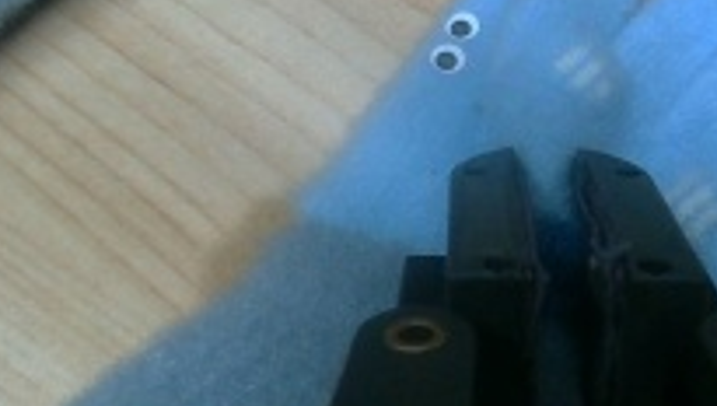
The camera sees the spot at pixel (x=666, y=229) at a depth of 8 cm.
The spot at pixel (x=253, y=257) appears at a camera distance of 12 cm.
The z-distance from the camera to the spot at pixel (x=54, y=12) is 14 cm.
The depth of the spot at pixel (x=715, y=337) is 7 cm.
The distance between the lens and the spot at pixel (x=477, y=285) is 7 cm.
